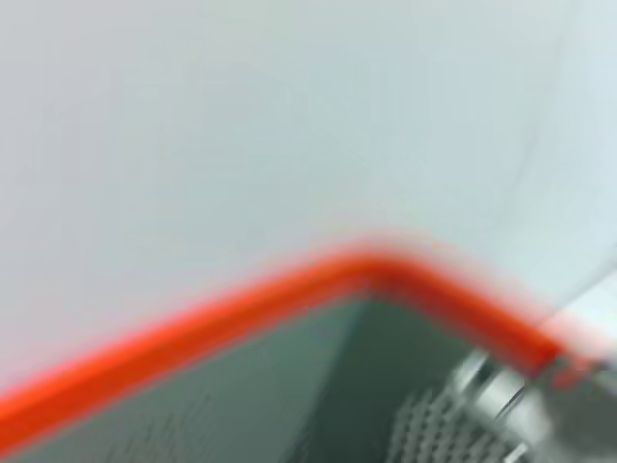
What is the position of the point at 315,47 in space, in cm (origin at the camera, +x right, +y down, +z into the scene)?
(0.6, -8.4, 26.2)

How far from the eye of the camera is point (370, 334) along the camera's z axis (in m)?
0.37

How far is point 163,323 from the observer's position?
28.4 cm

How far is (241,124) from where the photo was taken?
10.28 inches

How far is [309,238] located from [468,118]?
0.407 ft

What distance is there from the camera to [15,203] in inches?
8.68

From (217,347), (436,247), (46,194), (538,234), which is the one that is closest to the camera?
(46,194)

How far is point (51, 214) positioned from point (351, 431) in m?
0.26

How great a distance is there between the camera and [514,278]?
0.51 m

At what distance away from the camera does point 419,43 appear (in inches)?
11.78

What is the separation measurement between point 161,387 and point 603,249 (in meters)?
0.49

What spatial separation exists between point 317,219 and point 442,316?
9.2 cm

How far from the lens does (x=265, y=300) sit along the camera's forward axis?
0.31 metres

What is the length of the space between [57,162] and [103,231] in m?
0.04

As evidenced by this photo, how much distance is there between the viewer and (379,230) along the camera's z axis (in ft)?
1.18

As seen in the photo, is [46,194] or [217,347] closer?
[46,194]

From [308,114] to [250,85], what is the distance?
0.04m

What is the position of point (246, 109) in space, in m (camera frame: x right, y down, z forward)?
(-0.025, -0.055, 0.258)

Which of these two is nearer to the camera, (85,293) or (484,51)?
(85,293)

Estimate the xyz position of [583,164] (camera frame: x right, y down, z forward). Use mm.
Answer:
(228, -58, 481)

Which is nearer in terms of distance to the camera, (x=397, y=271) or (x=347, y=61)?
(x=347, y=61)

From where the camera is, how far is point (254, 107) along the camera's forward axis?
26.0cm

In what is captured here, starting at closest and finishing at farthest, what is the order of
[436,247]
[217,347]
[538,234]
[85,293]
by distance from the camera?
[85,293]
[217,347]
[436,247]
[538,234]
